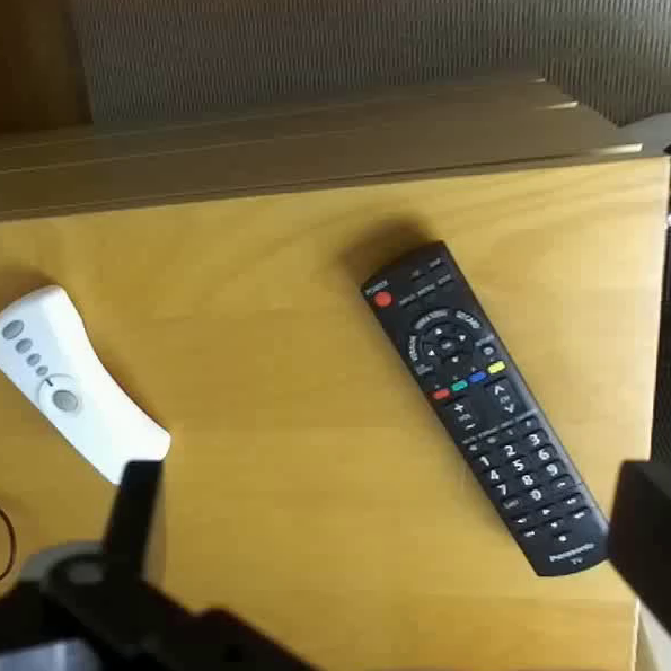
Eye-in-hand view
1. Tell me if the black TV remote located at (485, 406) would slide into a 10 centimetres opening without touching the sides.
yep
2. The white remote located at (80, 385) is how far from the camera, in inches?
Somewhere near 19.4 inches.
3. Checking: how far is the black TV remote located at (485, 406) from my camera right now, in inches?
17.9 inches or so.
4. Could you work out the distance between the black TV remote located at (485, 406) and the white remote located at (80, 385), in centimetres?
Estimated: 23.3 centimetres.
